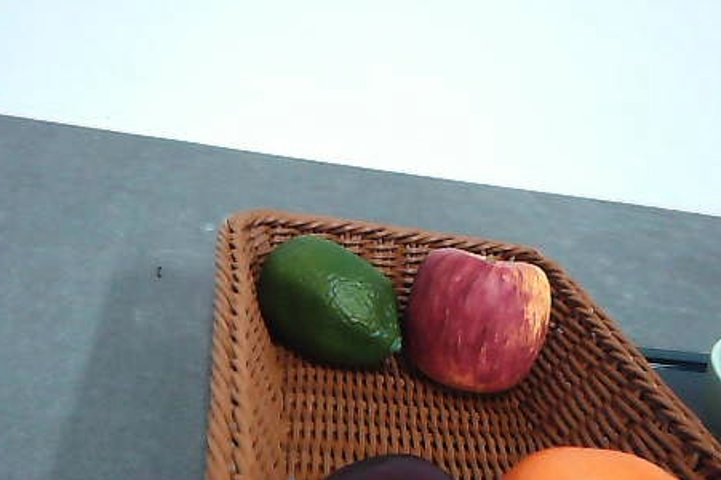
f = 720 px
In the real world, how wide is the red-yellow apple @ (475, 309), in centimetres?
6.6 centimetres
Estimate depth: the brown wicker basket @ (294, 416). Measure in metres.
0.337 metres
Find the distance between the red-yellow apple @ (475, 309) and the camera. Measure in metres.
0.341 metres
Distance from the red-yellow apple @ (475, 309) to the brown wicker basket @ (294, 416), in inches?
3.9 inches
